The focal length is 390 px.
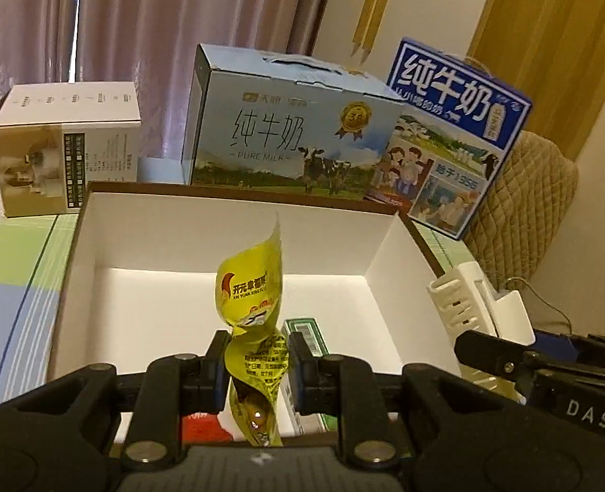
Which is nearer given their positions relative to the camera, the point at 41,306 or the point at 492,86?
the point at 41,306

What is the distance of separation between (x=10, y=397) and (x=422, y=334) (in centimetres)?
41.1

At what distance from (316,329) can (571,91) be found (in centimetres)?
82.6

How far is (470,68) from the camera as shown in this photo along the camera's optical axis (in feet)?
1.654

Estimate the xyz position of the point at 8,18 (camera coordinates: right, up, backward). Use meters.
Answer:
(-0.997, 0.809, -0.893)

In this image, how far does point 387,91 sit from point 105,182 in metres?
0.390

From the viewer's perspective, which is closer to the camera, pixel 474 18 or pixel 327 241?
pixel 327 241

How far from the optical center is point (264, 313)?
0.133 meters

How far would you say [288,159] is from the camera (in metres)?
0.513

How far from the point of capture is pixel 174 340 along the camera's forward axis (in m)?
0.361

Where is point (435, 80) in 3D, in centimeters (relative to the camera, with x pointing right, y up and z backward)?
(20.6, 24.7, -52.8)

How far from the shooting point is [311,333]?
34.9cm

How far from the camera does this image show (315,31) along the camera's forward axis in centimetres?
124.5

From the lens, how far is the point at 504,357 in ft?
0.547

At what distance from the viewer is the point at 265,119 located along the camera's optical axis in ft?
1.507

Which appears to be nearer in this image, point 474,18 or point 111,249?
point 111,249

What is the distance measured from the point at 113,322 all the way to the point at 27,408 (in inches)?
12.47

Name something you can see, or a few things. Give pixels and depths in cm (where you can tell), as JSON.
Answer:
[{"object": "small green carton", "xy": [307, 332]}, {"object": "open brown box", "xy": [416, 235], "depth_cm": 42.2}, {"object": "yellow snack pouch", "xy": [252, 300], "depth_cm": 13.5}]
